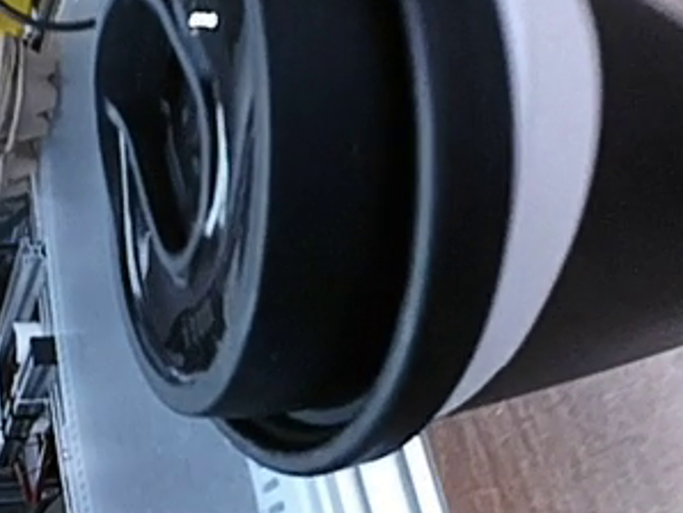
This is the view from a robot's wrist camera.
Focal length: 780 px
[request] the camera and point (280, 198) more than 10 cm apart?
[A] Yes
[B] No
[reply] B
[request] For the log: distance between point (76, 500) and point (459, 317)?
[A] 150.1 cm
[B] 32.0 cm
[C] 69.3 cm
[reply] C
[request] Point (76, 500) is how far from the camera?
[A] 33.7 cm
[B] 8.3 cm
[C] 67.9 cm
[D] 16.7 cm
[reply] C
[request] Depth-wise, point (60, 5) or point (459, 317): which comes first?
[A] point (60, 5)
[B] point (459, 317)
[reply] B
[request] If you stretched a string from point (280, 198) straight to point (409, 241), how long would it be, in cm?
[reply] 1.3 cm
